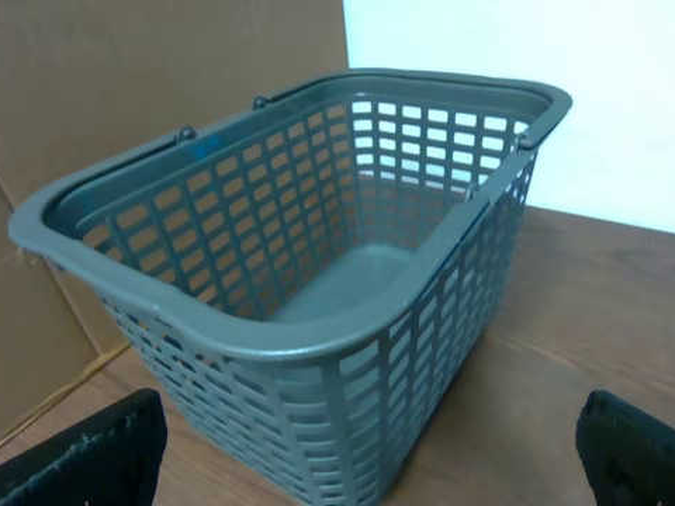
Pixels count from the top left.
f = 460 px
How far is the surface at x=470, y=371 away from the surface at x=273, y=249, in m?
Approximately 0.269 m.
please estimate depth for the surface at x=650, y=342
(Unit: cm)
Approximately 51.1 cm.
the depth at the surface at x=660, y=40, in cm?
Approximately 57.4 cm.
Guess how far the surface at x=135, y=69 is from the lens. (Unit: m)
Approximately 0.524 m.
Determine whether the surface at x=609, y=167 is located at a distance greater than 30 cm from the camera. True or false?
True.
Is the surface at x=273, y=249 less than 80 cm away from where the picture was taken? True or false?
True.
